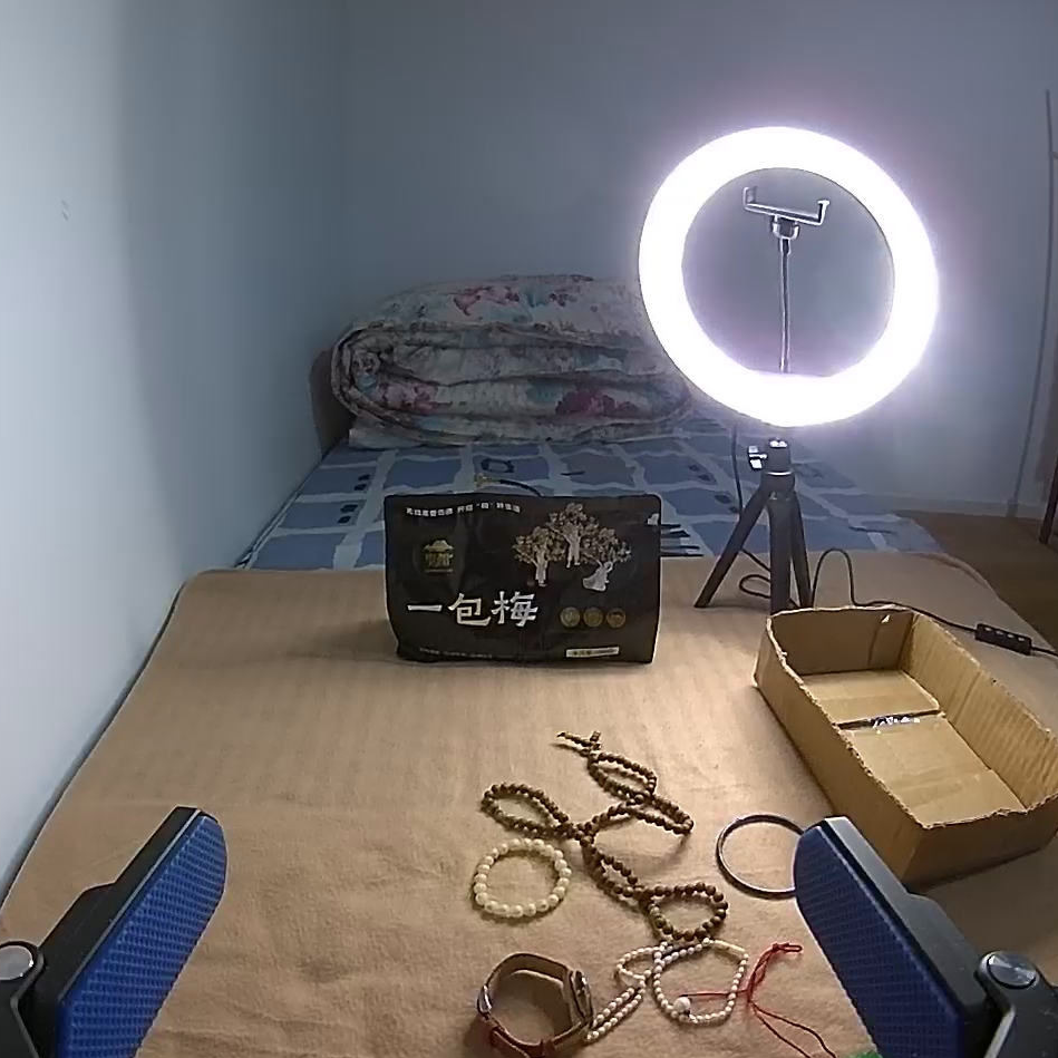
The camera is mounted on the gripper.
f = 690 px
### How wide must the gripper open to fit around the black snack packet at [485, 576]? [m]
0.145 meters

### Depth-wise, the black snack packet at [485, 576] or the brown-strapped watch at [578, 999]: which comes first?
the brown-strapped watch

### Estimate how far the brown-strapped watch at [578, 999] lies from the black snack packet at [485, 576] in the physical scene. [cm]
36.4 centimeters

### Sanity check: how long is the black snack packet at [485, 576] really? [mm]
235 millimeters

